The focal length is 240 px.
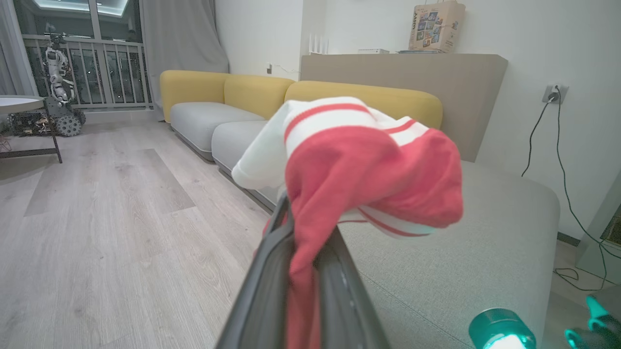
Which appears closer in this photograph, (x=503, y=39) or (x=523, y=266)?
(x=523, y=266)

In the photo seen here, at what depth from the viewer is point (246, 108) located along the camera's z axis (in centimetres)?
246.4

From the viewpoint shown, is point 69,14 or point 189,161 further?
point 69,14

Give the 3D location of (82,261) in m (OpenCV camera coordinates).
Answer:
(-0.864, 0.365, 0.863)

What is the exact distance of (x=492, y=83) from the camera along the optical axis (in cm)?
116.4

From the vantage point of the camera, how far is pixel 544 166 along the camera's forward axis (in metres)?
1.201

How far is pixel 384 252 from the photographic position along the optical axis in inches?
20.19

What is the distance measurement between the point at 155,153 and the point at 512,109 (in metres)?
2.563

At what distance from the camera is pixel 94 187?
4.563ft

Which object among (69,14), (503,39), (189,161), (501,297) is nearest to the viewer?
(501,297)

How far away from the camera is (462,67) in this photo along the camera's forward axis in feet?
4.031

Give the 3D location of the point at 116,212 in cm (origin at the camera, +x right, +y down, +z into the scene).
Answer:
(-98.5, 23.6, 118.5)

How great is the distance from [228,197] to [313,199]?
141.8 centimetres

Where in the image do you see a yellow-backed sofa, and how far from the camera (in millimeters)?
(233, 97), 2672 millimeters

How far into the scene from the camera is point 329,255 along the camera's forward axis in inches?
2.96

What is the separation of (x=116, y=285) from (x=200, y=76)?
7.924ft

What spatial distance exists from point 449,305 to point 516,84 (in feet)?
4.613

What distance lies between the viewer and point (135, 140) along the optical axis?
2.336m
